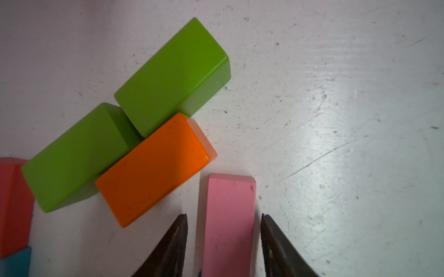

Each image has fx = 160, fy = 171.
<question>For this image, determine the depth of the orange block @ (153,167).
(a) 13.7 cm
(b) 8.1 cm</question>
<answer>(b) 8.1 cm</answer>
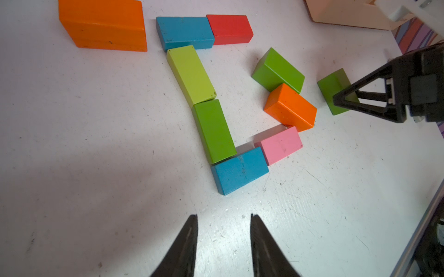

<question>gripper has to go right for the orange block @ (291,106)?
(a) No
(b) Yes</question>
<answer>(b) Yes</answer>
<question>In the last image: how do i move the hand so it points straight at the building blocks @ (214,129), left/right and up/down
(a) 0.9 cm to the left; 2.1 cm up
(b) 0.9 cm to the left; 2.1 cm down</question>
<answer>(a) 0.9 cm to the left; 2.1 cm up</answer>
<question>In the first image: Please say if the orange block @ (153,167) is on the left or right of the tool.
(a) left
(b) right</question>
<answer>(a) left</answer>
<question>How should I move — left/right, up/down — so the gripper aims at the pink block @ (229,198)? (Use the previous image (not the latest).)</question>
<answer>0.4 cm to the right; 1.6 cm up</answer>
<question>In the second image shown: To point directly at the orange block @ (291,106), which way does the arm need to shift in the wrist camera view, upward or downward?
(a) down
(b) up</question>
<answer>(b) up</answer>
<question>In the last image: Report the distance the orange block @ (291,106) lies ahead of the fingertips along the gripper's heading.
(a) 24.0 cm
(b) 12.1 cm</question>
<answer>(b) 12.1 cm</answer>
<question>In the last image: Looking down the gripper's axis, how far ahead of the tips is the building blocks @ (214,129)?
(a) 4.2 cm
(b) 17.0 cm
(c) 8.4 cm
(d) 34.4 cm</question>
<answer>(c) 8.4 cm</answer>
